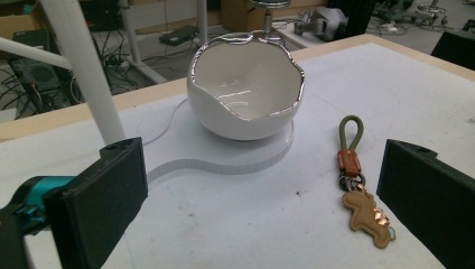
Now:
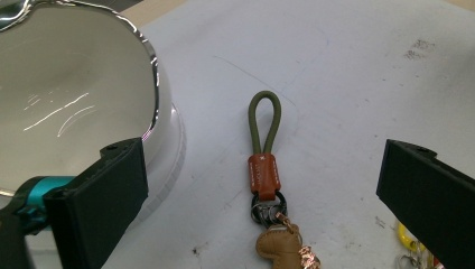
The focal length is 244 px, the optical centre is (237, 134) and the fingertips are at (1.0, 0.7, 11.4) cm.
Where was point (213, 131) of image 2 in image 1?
[312, 134]
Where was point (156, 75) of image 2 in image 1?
[302, 83]
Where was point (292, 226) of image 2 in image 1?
[369, 195]
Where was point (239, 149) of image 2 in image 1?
[330, 148]
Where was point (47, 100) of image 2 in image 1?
[229, 87]
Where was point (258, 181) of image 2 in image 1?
[346, 163]
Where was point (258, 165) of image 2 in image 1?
[345, 155]
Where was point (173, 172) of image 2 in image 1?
[284, 149]
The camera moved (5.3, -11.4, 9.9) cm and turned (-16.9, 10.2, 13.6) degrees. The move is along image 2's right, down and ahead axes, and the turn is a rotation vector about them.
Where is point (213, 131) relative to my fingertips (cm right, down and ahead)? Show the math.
Same point in image 1: (312, 134)
Lens distortion: small
With the camera's turn undone = (312, 134) rotated by (16.9, -10.2, -13.6) degrees = (258, 49)
Shift in y = 49 − 131 = -82 px
Pixels from centre = 49 − 134 = -85 px
Depth = (focal length × move down − pixels from centre × move ahead) ÷ shift = (244 × (-11.4) − (-85) × 9.9) ÷ (-82) = (-2781.6 − (-841.5)) ÷ (-82) = -1940.1 ÷ (-82) = 23.7 cm
Right of the camera = (x − centre x) × depth ÷ focal length = (213 − 237) × 23.7 ÷ 244 = -2.3 cm
Down from the camera = (y − centre y) × depth ÷ focal length = (131 − 134) × 23.7 ÷ 244 = -0.3 cm
From the fingertips = (right, down, depth) − fingertips = (-2.3, -0.3, 23.7) − (1.0, 0.7, 11.4) = (-3.3, -1.0, 12.3) cm
Would closing now pinch that exact spot? no
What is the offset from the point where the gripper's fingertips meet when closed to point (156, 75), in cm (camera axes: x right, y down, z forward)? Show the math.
Same point in image 1: (302, 83)
Lens distortion: small
With the camera's turn undone = (302, 83) rotated by (16.9, -10.2, -13.6) degrees = (238, -7)
Shift in x = 238 − 156 = 82 px
Pixels from centre = 238 − 237 = 1 px
Depth = (focal length × move right − pixels from centre × move ahead) ÷ shift = (244 × 5.3 − 1 × 9.9) ÷ 82 = (1293.2 − 9.9) ÷ 82 = 1283.3 ÷ 82 = 15.6 cm
Right of the camera = (x − centre x) × depth ÷ focal length = (156 − 237) × 15.6 ÷ 244 = -5.2 cm
Down from the camera = (y − centre y) × depth ÷ focal length = (75 − 134) × 15.6 ÷ 244 = -3.8 cm
From the fingertips = (right, down, depth) − fingertips = (-5.2, -3.8, 15.6) − (1.0, 0.7, 11.4) = (-6.2, -4.5, 4.2) cm
Would closing now pinch that exact spot? no
